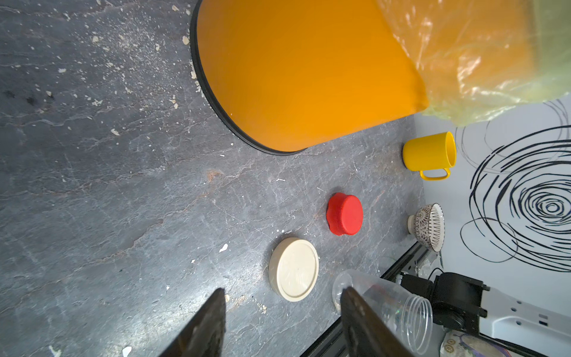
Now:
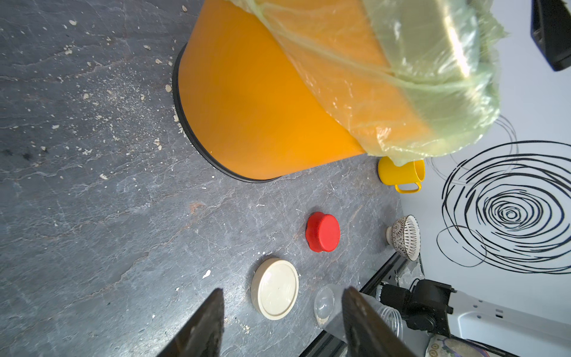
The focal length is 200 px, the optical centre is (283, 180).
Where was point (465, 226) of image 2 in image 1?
[495, 218]
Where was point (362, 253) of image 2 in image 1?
[383, 240]
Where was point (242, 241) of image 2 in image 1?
[261, 217]
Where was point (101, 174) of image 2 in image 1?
[112, 129]
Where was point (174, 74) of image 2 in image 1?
[192, 24]
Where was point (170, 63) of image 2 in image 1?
[188, 12]
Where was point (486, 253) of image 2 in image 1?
[518, 248]
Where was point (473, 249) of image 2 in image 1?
[502, 244]
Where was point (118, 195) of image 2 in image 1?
[131, 154]
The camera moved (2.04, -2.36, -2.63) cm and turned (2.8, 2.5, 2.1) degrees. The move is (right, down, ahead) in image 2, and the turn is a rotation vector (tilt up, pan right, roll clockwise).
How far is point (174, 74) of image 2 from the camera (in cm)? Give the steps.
Match in image 1: (192, 24)
Lens distortion: small, but non-square pixels can throw off triangulation
Depth by eye ≈ 25.9 cm
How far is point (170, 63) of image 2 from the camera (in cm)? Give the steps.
Match in image 1: (188, 12)
Lens distortion: small, but non-square pixels can throw off triangulation
Depth by eye ≈ 26.2 cm
